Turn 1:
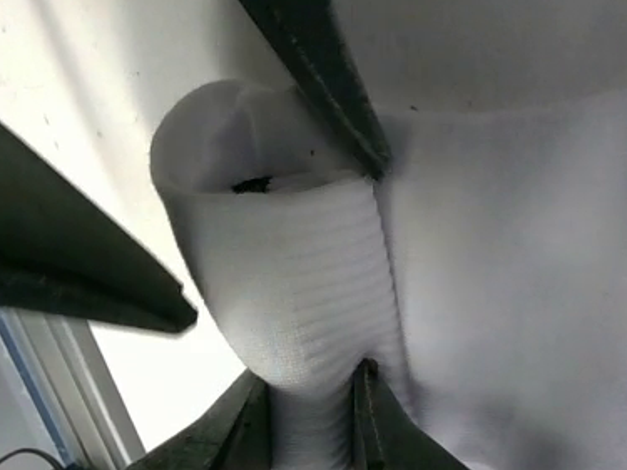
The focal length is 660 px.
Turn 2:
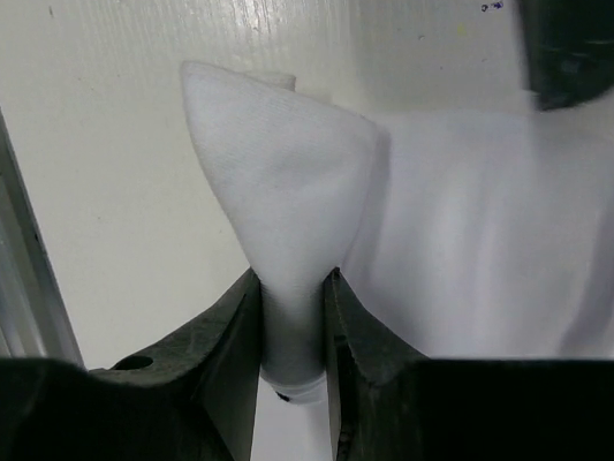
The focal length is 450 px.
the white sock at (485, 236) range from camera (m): 0.153
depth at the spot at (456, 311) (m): 0.160
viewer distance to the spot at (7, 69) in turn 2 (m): 0.167
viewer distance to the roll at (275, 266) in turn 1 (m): 0.119
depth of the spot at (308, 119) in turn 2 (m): 0.124
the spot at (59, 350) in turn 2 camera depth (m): 0.201
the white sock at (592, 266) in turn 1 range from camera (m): 0.112
